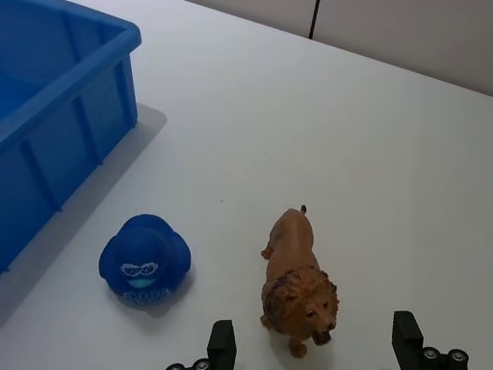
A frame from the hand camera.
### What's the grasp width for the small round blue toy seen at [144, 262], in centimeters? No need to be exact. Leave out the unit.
4

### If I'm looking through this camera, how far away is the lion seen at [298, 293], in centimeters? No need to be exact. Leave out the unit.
16

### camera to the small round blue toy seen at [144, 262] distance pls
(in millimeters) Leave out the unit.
187

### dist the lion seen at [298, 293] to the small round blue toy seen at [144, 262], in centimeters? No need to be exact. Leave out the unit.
8

